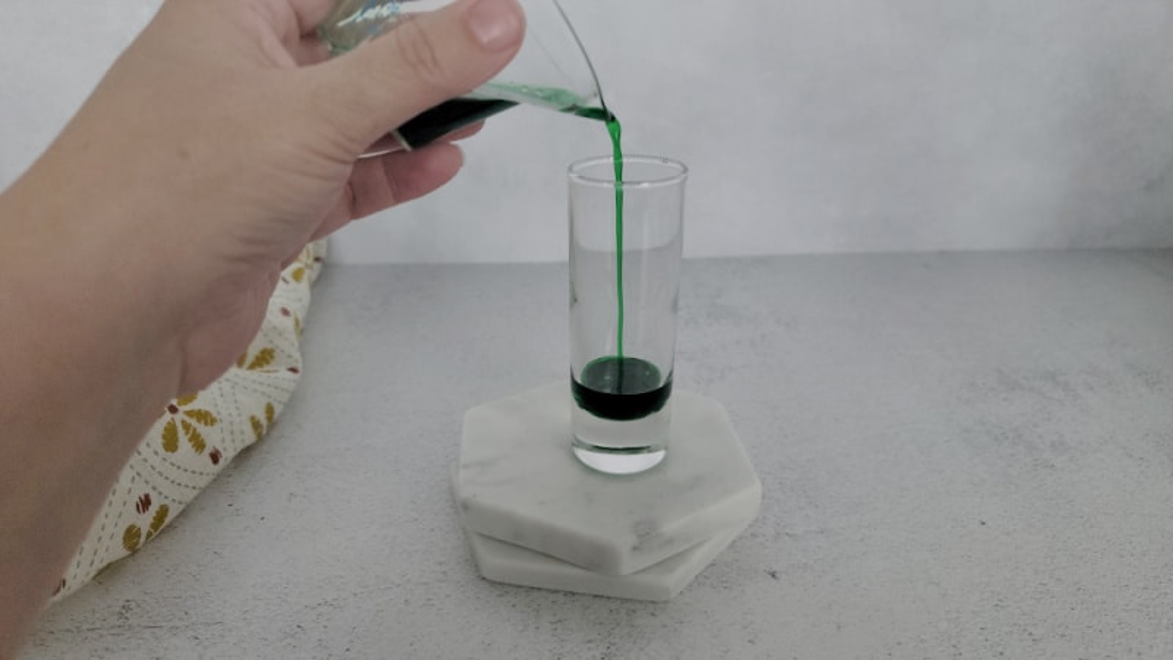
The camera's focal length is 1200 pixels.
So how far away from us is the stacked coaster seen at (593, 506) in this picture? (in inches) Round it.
It's about 15 in away.
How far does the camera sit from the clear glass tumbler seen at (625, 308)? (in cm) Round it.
About 39 cm from the camera.
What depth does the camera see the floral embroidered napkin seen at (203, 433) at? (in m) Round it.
0.42 m from the camera.
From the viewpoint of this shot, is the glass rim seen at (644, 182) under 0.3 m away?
No.
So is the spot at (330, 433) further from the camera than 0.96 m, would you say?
No.
